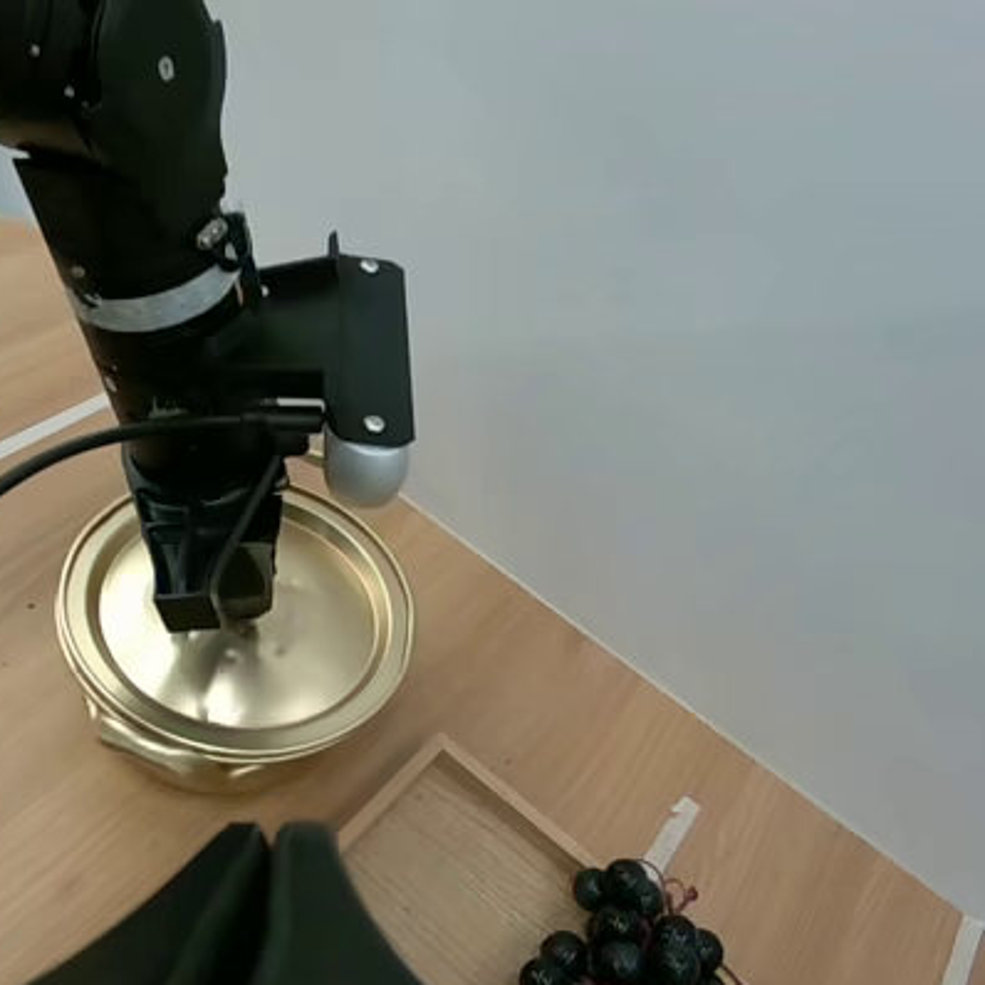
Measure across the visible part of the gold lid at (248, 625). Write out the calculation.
Real size ≈ 16.6 cm
Edges: (61, 637), (412, 616)
Apparent size = √((412 - 61)² + (637 - 616)²) = 352 px
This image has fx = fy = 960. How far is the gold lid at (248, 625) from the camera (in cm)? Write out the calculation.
Distance = focal length · real size / apparent size = 960 · 16.6 / 352 = 45.3 cm
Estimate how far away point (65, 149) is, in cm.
26.1
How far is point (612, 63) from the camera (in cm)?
41.9
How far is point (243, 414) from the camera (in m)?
0.335
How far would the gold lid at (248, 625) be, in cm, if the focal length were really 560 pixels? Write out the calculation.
Distance = focal length · real size / apparent size = 560 · 16.6 / 352 = 26.4 cm
